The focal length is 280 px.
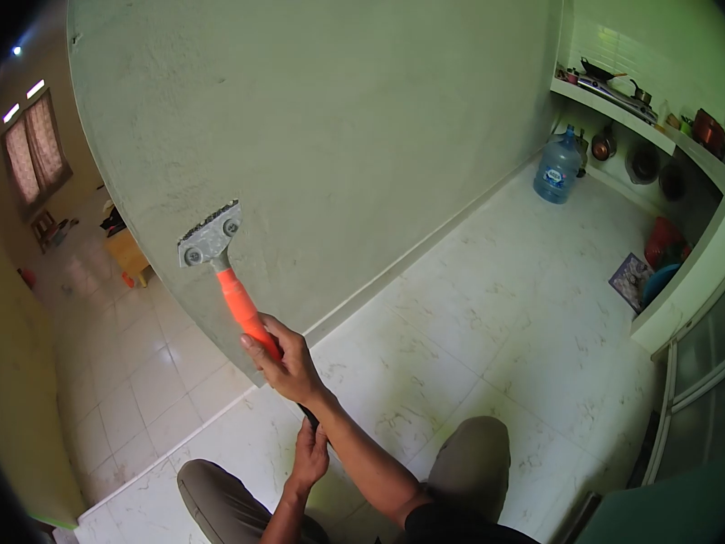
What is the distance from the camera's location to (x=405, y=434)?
27.76 inches

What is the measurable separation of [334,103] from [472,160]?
78.2 centimetres

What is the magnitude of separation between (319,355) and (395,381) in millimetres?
258

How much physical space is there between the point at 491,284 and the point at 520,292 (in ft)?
0.434

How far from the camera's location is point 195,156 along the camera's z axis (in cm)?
34.2

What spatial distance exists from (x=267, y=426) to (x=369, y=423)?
0.319 metres

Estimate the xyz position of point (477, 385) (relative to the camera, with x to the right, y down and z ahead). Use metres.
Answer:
(0.365, 0.366, 0.788)

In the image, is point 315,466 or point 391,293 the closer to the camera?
point 315,466

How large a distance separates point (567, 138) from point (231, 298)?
1914 millimetres

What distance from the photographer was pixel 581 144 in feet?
5.427

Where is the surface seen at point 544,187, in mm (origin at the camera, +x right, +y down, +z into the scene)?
(1144, -538, 1436)

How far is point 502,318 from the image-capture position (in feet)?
3.145

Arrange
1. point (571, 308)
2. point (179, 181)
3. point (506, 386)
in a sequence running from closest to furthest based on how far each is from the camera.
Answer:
1. point (179, 181)
2. point (506, 386)
3. point (571, 308)

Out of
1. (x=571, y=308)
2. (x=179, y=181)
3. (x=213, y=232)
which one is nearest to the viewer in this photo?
(x=213, y=232)

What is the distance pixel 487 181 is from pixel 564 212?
1.876ft

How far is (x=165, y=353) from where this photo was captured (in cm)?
102.8

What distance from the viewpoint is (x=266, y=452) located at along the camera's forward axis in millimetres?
676

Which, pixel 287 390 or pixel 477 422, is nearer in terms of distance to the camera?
pixel 287 390

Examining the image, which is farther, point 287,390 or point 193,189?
point 193,189

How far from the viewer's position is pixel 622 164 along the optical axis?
1523 millimetres

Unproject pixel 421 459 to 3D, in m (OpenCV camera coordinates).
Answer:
(0.162, 0.539, 0.656)

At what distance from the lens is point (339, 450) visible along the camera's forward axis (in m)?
0.354

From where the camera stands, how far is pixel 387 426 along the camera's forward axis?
2.390ft
